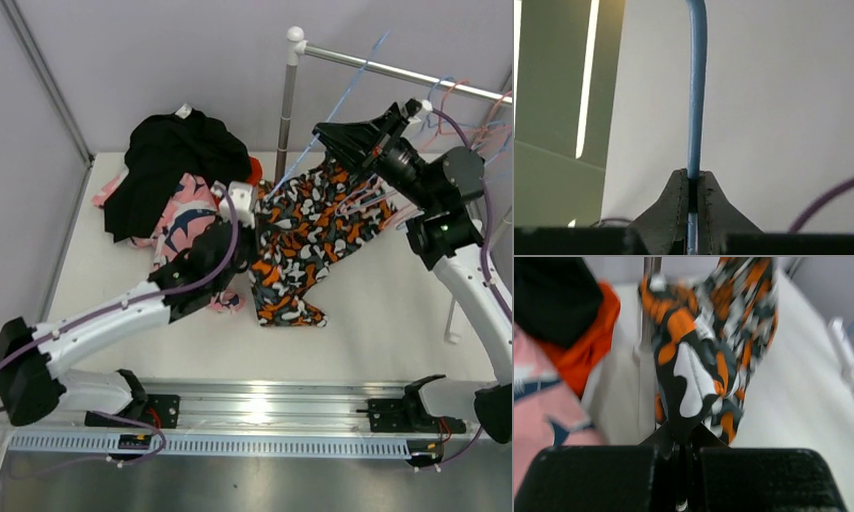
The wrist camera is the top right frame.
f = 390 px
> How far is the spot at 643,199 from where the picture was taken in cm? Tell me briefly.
I'd say 93.5 cm.
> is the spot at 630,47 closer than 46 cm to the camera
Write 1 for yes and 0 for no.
0
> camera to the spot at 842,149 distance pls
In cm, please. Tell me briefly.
It's 76.4 cm away.
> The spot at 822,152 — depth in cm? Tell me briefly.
Approximately 77.8 cm.
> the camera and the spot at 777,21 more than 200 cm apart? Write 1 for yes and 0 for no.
0
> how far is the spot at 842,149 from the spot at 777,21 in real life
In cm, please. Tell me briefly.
They're about 28.6 cm apart.
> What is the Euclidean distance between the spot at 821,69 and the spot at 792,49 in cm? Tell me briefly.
6.8 cm
